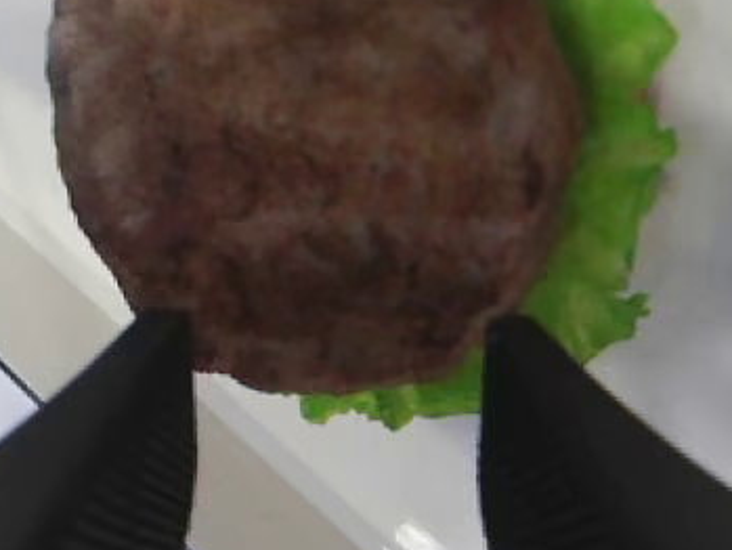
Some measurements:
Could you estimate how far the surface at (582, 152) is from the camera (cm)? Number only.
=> 15.0
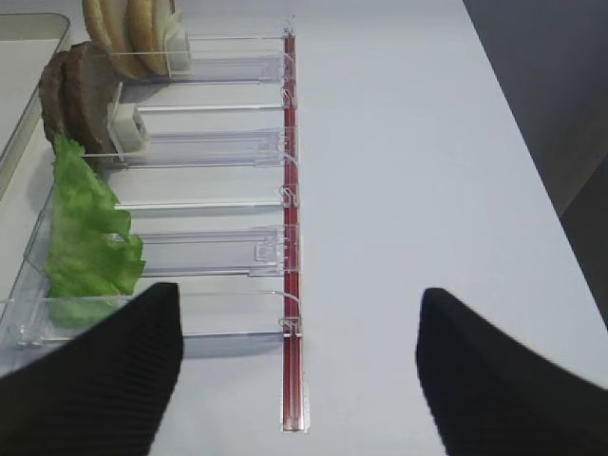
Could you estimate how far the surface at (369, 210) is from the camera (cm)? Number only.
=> 36.0
